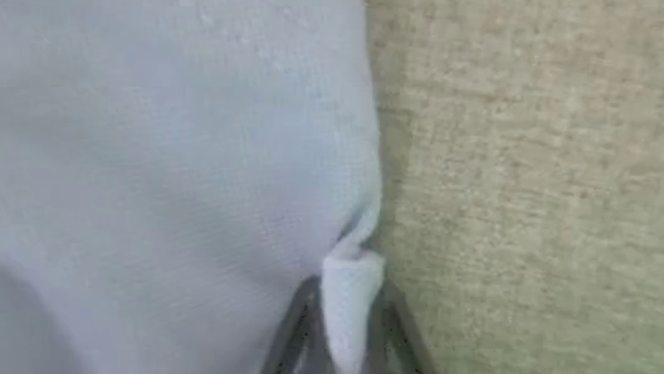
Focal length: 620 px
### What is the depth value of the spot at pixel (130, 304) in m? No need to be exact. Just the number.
0.10

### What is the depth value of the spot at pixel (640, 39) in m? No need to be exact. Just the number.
0.09

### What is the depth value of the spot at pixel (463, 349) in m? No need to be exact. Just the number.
0.09

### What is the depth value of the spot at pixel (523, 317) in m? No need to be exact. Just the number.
0.09

